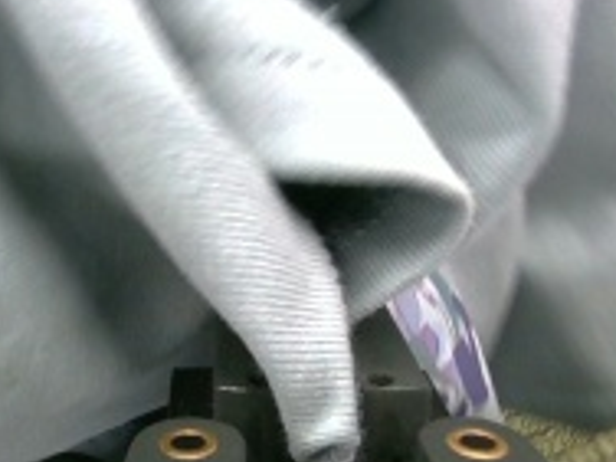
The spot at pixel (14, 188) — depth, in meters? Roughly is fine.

0.08 meters

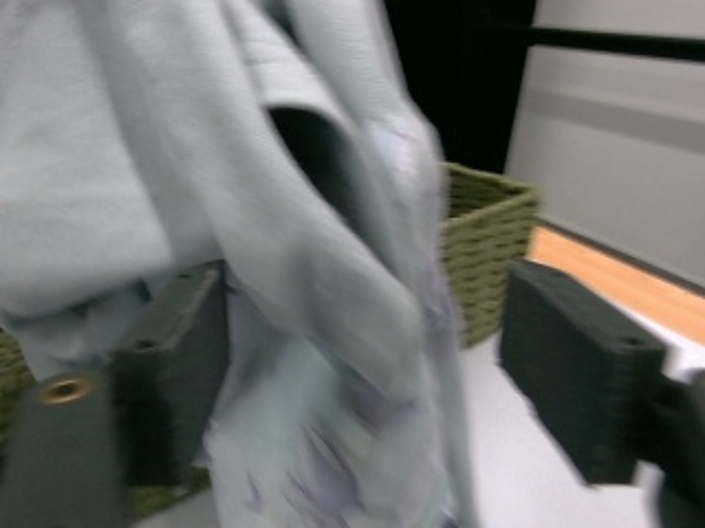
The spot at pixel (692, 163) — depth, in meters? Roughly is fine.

1.28 meters

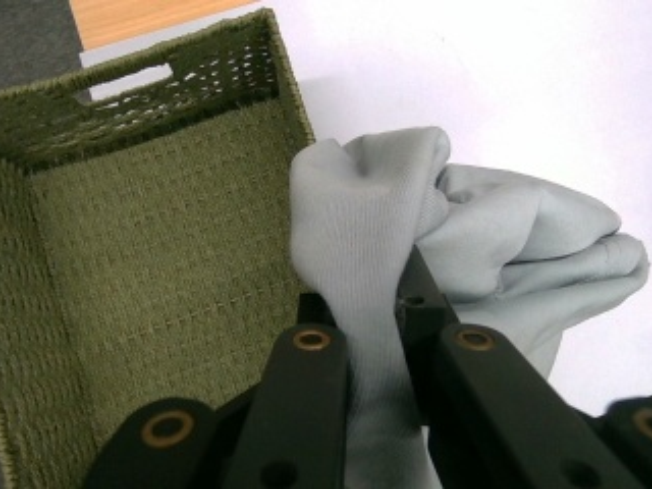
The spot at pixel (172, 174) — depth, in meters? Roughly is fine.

0.42 meters

